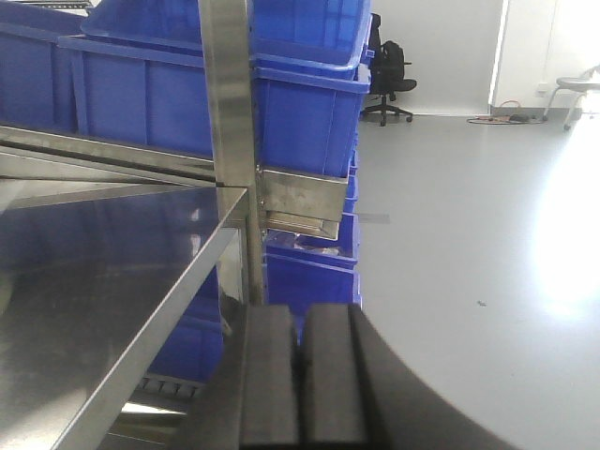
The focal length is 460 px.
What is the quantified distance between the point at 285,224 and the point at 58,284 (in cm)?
39.0

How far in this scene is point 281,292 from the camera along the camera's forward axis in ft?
4.674

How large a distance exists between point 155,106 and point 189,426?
709mm

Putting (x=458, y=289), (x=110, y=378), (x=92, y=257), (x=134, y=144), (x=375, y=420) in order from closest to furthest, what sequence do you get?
(x=375, y=420) < (x=110, y=378) < (x=92, y=257) < (x=134, y=144) < (x=458, y=289)

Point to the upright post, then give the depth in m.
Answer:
(229,142), 0.654 m

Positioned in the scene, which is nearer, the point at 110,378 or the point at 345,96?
the point at 110,378

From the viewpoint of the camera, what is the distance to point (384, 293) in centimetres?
185.2

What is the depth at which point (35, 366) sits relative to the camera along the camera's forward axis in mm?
322

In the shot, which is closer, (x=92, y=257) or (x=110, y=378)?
(x=110, y=378)

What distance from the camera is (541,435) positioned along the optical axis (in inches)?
49.19

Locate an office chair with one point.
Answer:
[390, 81]

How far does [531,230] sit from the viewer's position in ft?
7.607

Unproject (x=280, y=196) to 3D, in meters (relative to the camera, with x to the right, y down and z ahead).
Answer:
(-0.032, -0.024, 0.727)

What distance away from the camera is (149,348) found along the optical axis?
368 mm

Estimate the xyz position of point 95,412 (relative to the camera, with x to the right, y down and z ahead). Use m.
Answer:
(-0.131, 0.127, 0.295)

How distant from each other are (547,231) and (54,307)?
2.390 meters

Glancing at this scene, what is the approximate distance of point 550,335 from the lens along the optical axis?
1.596 metres

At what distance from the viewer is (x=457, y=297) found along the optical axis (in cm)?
181.0

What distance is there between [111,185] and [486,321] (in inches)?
56.34
